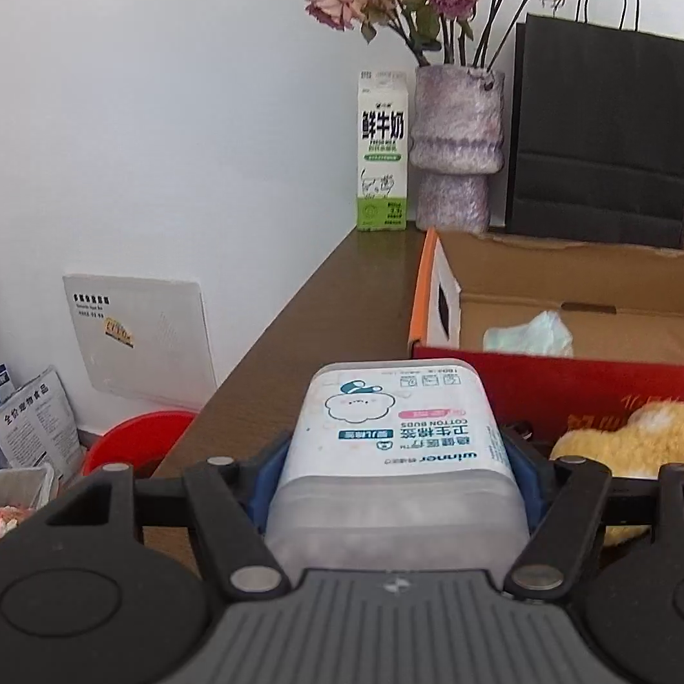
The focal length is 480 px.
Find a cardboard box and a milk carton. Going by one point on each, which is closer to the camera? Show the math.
Cardboard box: at (659, 322), depth ≈ 43.9 cm
Milk carton: at (382, 89), depth ≈ 62.7 cm
Depths: 43.9 < 62.7
Closer to the camera: cardboard box
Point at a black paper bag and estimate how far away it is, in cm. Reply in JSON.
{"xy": [604, 101], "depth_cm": 56.8}
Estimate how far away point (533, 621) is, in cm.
5.0
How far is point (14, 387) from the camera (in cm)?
117.5
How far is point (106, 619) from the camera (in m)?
0.044
